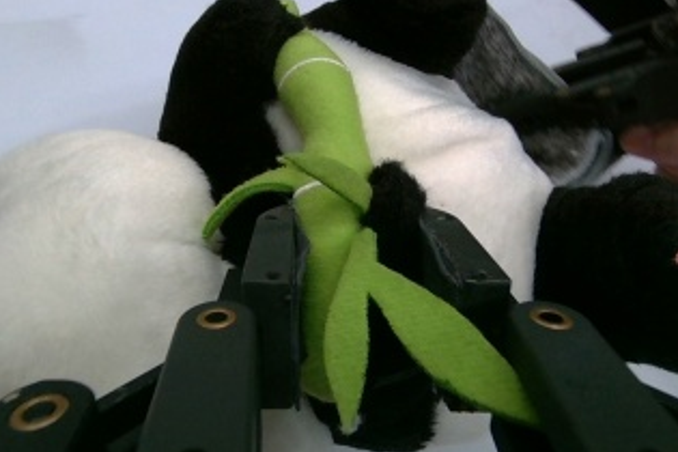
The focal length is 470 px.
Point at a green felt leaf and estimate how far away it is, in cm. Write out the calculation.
Pixel: (453, 351)
Edges: (375, 268), (516, 420)
Apparent span = √((516 - 375)² + (420 - 268)²) = 207 px
Actual span ≈ 3.6 cm
Depth = focal length × actual span / apparent span = 470 × 3.6 / 207 = 8.2 cm
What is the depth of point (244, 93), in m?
0.15
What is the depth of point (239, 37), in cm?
14.1
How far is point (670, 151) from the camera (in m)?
0.21
